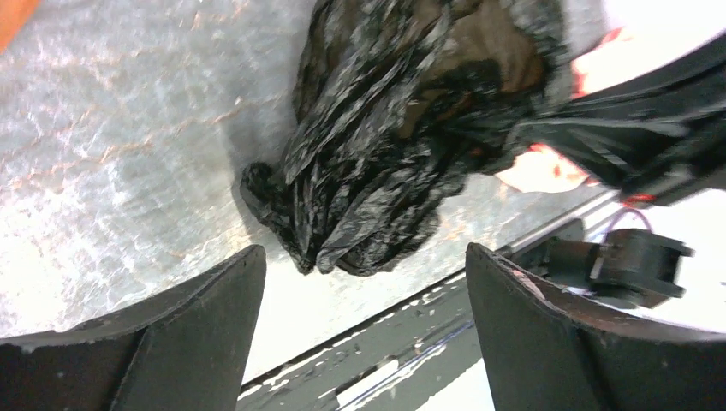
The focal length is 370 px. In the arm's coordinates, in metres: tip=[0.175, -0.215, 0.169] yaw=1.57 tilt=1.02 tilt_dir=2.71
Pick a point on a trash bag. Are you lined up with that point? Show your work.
Trash bag: at (427, 72)
Where the gripper would land, going straight down: (246, 231)
Error right in the picture ~ 0.075 m
Error up in the picture ~ 0.100 m
Picture right, in the arm's axes = (cos(yaw), sin(yaw)) = (cos(1.57), sin(1.57)) = (0.001, 1.000)
Picture up, in the arm's axes = (-sin(yaw), cos(yaw)) = (-1.000, 0.001)
Move = error right * picture right + error up * picture up = 0.075 * (0.001, 1.000) + 0.100 * (-1.000, 0.001) = (-0.100, 0.075) m
Target = tip + move = (0.175, -0.215) + (-0.100, 0.075) = (0.075, -0.140) m
Distance to move = sqrt((-0.100)**2 + 0.075**2) = 0.125 m
Lined up (within 0.02 m)? 0.125 >= 0.02, so no
